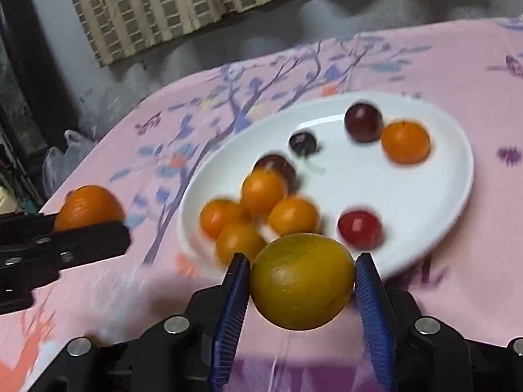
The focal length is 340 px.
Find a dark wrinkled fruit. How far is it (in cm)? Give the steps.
Location: (363, 120)
Edges: (363, 102), (363, 143)
Size in the image = 143 - 102 = 41 px
Physical size: about 4.0 cm
Distance from the camera = focal length * physical size / size in the image = 340 * 4.0 / 41 = 33.2 cm
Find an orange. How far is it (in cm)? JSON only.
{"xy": [87, 206], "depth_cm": 15.6}
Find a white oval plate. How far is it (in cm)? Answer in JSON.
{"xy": [420, 201], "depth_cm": 24.9}
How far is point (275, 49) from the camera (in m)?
1.066
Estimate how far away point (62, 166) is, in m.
1.063
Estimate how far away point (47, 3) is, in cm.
105.7
